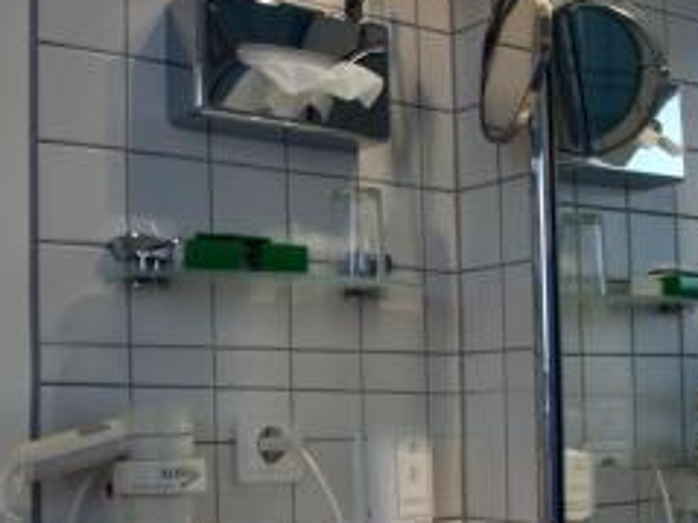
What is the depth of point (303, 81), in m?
1.328
